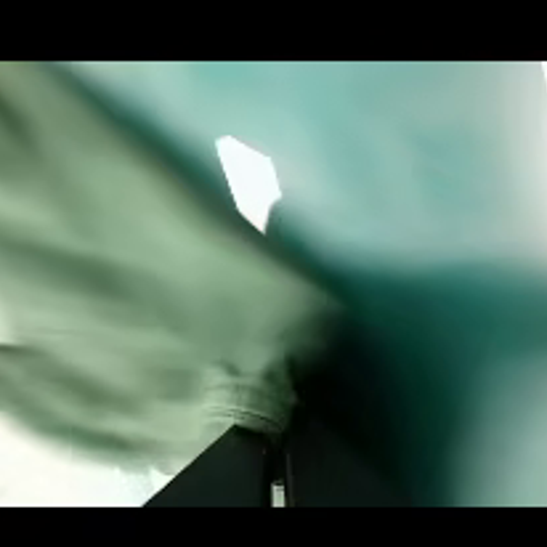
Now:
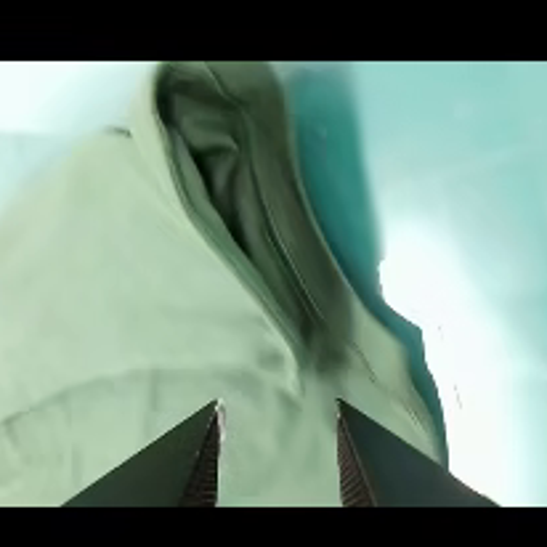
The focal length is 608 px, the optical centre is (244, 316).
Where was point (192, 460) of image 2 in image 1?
on the gripper
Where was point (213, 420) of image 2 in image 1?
on the gripper
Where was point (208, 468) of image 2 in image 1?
on the gripper
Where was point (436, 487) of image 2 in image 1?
on the gripper
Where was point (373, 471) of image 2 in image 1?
on the gripper
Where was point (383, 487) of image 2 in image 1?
on the gripper
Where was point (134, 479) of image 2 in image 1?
on the gripper
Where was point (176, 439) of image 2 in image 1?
on the gripper
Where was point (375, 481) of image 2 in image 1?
on the gripper
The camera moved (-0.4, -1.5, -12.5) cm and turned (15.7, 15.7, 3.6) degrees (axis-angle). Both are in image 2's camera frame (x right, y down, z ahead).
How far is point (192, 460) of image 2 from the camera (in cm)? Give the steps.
Same point in image 1: it moves with the camera, so can't triangulate
Depth ≈ 13.2 cm
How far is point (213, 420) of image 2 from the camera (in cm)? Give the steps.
Same point in image 1: it moves with the camera, so can't triangulate
Depth ≈ 15.1 cm
